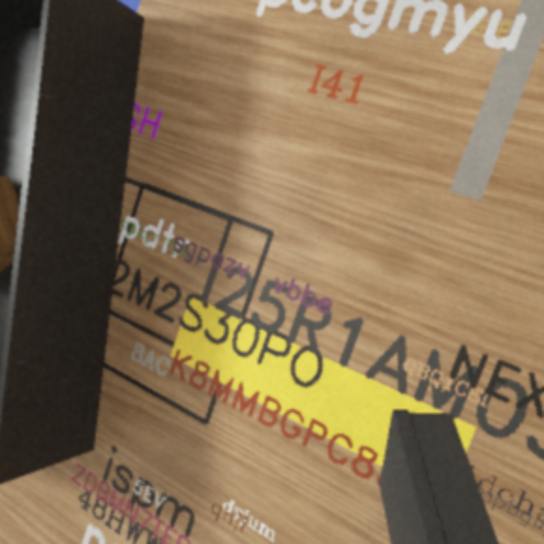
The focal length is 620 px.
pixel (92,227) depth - 19.9 centimeters.
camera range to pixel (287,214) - 18.7 centimeters.
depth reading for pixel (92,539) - 21.4 centimeters.
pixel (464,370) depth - 16.7 centimeters.
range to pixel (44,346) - 18.5 centimeters.
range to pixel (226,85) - 19.6 centimeters.
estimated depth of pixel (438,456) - 7.9 centimeters.
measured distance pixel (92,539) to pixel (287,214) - 13.1 centimeters.
